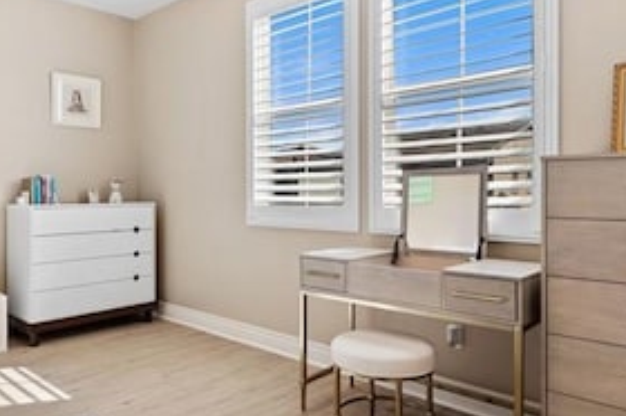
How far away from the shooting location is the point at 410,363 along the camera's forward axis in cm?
223

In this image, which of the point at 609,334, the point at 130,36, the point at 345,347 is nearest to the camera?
the point at 609,334

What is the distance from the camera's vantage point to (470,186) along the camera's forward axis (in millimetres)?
2690

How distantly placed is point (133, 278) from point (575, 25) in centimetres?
343

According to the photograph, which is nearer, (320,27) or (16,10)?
(320,27)

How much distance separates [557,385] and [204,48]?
335 cm

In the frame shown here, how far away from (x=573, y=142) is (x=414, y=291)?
0.93 metres

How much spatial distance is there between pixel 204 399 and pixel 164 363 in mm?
667

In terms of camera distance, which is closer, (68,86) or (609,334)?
(609,334)

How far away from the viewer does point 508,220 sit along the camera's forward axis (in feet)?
8.58

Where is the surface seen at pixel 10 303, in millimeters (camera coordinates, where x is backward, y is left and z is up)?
(-4005, 2273, -711)

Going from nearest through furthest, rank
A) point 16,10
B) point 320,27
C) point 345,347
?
point 345,347 < point 320,27 < point 16,10

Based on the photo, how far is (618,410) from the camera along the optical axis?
191 cm

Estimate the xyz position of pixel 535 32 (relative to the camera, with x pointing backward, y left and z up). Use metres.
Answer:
(-2.54, -0.98, 0.78)

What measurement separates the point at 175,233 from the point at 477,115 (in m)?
2.68

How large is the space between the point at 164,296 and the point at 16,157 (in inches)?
62.8

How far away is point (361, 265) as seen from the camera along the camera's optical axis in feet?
8.52

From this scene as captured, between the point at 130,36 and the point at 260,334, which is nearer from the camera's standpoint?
the point at 260,334

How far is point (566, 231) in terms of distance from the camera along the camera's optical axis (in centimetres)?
201

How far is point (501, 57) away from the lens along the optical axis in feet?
8.70

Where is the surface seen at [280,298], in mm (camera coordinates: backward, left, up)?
(-3695, 230, -604)

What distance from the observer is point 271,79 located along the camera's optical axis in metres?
3.76

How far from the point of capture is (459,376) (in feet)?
9.10
